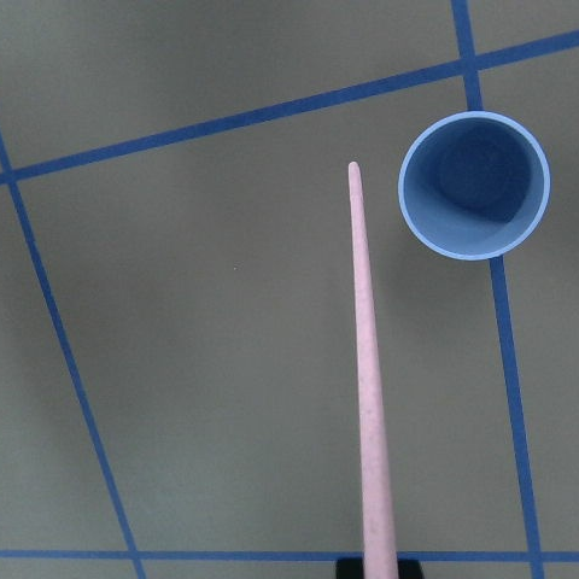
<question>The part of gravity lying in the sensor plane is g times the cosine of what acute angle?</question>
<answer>Approx. 65 degrees</answer>
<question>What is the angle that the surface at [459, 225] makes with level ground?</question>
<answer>Approx. 83 degrees</answer>
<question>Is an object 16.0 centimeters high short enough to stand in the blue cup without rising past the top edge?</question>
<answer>No</answer>
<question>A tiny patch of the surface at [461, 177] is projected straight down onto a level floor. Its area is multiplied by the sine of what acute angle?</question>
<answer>Approx. 88 degrees</answer>
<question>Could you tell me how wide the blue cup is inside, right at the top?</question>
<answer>Approx. 7.3 centimeters</answer>
